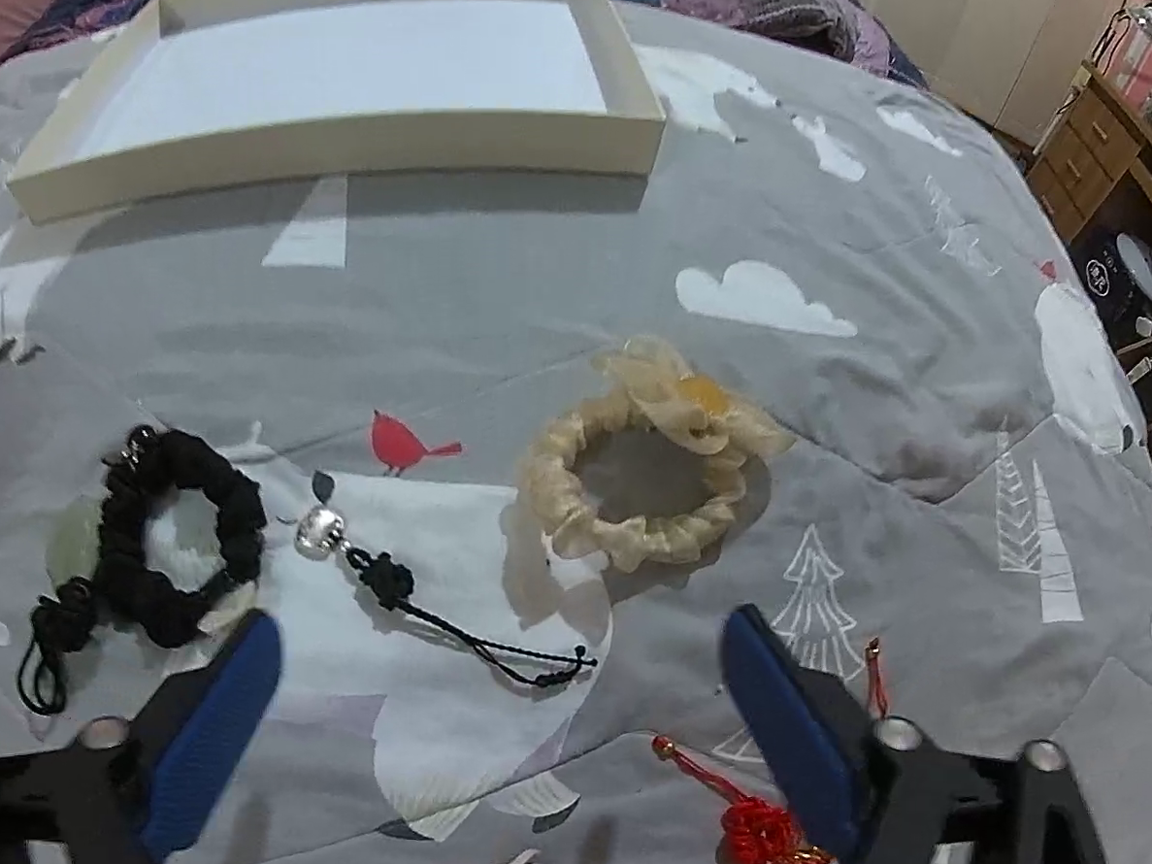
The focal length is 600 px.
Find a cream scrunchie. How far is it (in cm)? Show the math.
Position in the image: (654, 394)
Edge pixels: (565, 413), (726, 530)
Span in the image = √((726 − 565)² + (530 − 413)²) = 199 px
True span ≈ 6.2 cm
Depth = focal length × true span / span in the image = 600 × 6.2 / 199 = 18.7 cm
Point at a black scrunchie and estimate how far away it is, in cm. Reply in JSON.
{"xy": [158, 464], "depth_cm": 17.2}
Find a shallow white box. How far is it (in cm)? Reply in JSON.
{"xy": [390, 61], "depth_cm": 29.9}
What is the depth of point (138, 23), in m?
0.294
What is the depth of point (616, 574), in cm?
17.5
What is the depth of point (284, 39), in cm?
31.6
